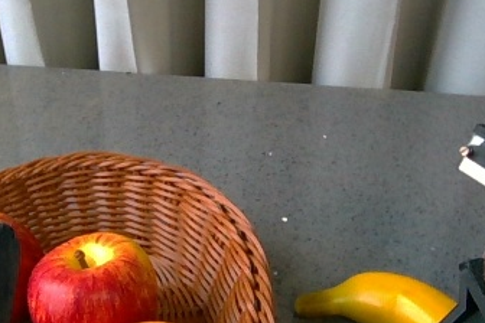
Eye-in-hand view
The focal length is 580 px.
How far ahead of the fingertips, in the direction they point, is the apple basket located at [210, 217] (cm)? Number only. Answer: 22.3
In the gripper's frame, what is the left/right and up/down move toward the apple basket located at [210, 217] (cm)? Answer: right: 0.2 / down: 17.5
